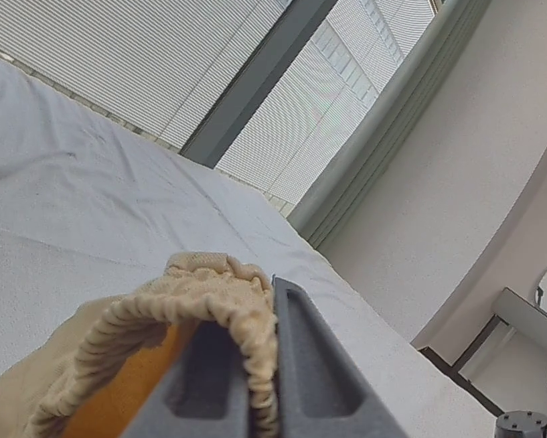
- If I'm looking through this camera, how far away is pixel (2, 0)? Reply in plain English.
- Looking through the camera, pixel (2, 0) is about 71 centimeters away.
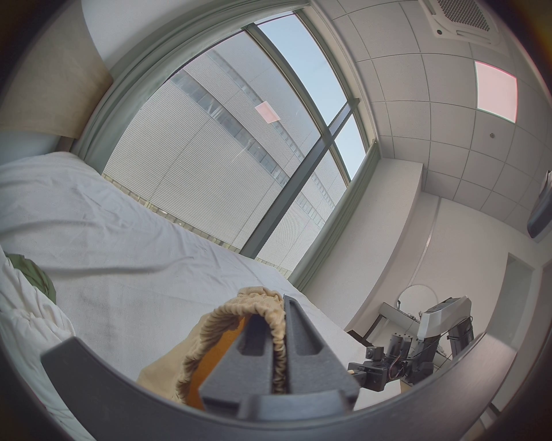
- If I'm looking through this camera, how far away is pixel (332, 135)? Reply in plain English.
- Looking through the camera, pixel (332, 135) is about 154 centimeters away.
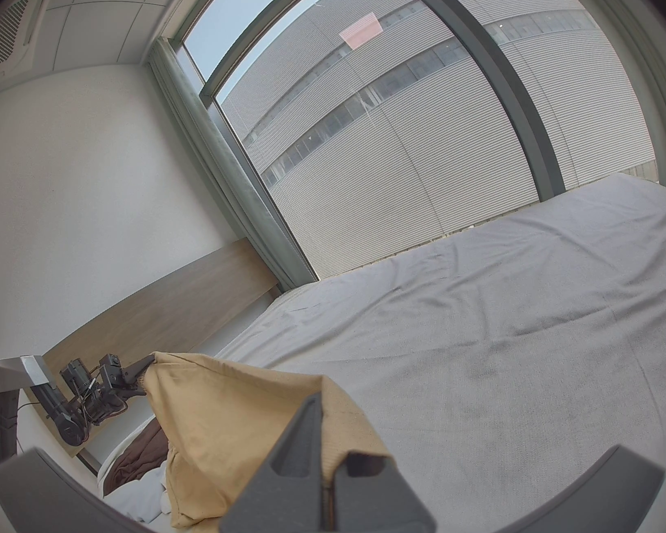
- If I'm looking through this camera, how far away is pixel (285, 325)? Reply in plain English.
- Looking through the camera, pixel (285, 325) is about 84 centimeters away.
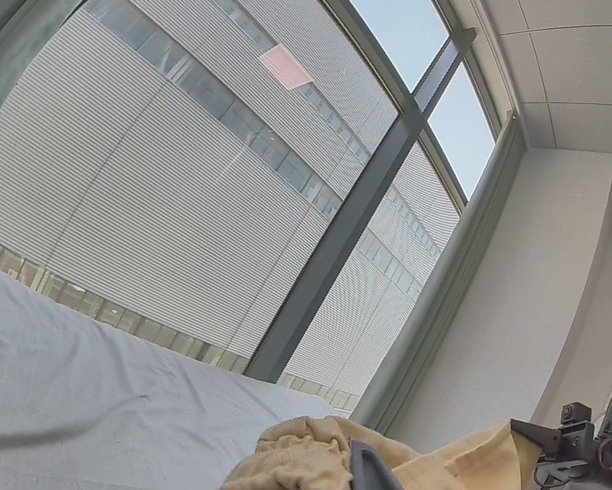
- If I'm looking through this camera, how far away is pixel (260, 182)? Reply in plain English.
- Looking through the camera, pixel (260, 182) is about 136 centimeters away.
